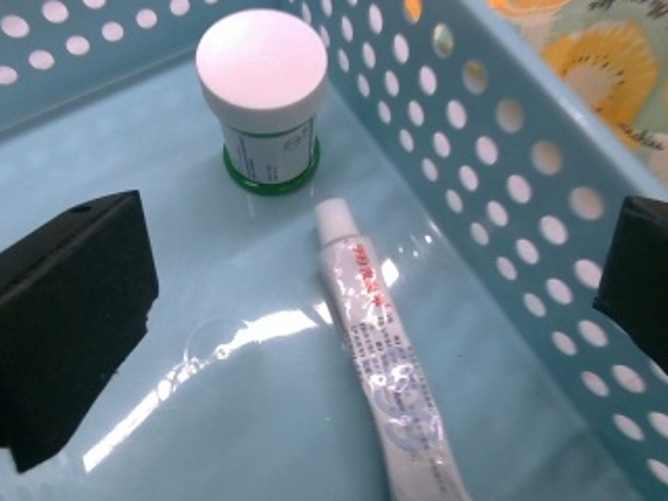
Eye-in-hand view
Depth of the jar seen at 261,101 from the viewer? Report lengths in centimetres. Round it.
about 14 centimetres
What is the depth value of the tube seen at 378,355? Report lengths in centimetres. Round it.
about 14 centimetres
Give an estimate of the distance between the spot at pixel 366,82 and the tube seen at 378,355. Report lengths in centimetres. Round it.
about 10 centimetres
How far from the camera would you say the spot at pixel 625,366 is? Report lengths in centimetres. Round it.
about 12 centimetres
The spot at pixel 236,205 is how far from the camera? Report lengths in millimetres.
about 183 millimetres
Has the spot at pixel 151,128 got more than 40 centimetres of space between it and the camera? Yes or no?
no
